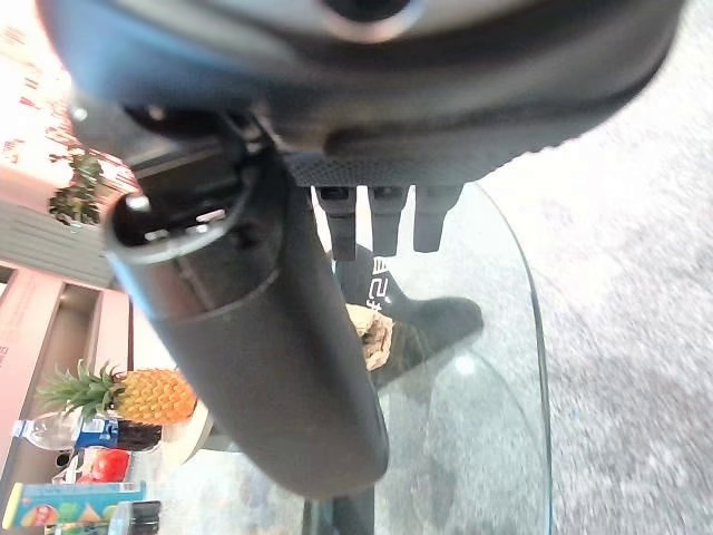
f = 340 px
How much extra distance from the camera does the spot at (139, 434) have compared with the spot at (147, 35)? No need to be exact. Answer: 58 cm
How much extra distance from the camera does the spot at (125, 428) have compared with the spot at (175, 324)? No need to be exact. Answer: 56 cm
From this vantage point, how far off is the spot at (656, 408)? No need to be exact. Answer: 44 cm
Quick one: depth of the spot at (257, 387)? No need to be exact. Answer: 7 cm
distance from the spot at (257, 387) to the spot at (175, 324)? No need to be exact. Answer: 2 cm
